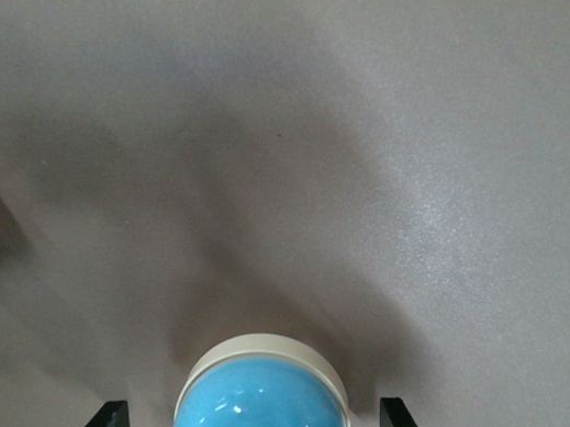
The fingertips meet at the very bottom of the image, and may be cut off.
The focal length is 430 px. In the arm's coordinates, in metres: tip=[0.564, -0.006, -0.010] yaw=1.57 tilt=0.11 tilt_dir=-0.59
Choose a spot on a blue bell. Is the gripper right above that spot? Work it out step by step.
Blue bell: pixel (257, 426)
Spot straight below the gripper: (254, 406)
Offset right in the picture ≈ 0.006 m
Offset up in the picture ≈ 0.019 m, ignoring height (the point only appears below the landing spot because of the viewpoint)
Picture right, in the arm's axes = (cos(yaw), sin(yaw)) = (cos(1.57), sin(1.57)) = (0.001, 1.000)
Picture up, in the arm's axes = (-sin(yaw), cos(yaw)) = (-1.000, 0.001)
Move = offset right × picture right + offset up × picture up = 0.006 × (0.001, 1.000) + 0.019 × (-1.000, 0.001) = (-0.019, 0.006) m
Target = tip + move = (0.564, -0.006) + (-0.019, 0.006) = (0.545, 0.000) m
Distance to move = √((-0.019)² + 0.006²) = 0.01992 m
Lined up (within 0.02 m)? 0.01992 < 0.02, so yes
